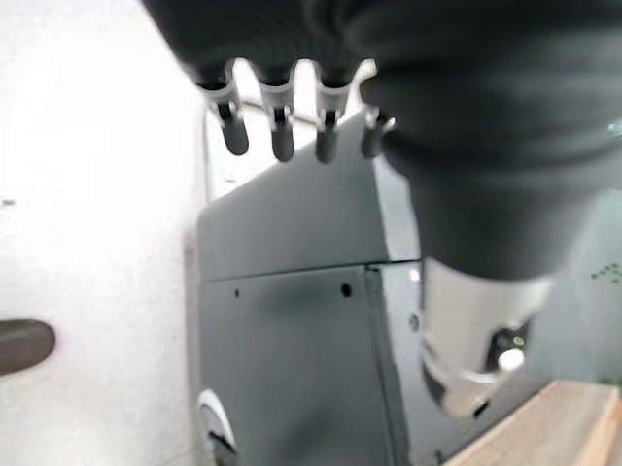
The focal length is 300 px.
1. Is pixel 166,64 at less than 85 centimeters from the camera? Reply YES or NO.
YES
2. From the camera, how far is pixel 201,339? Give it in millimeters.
452 millimeters
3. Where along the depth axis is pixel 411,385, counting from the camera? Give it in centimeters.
20.1 centimeters
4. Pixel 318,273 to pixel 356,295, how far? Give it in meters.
0.046 meters
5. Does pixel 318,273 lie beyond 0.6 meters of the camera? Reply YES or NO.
NO
